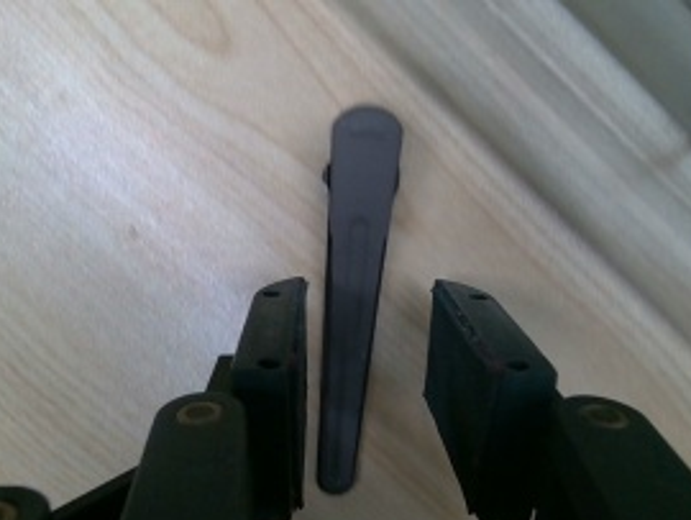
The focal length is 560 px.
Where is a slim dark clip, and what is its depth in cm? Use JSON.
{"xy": [364, 165], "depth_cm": 10.0}
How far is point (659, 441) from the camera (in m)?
0.064
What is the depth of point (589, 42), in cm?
10.1
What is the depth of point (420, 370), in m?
0.115
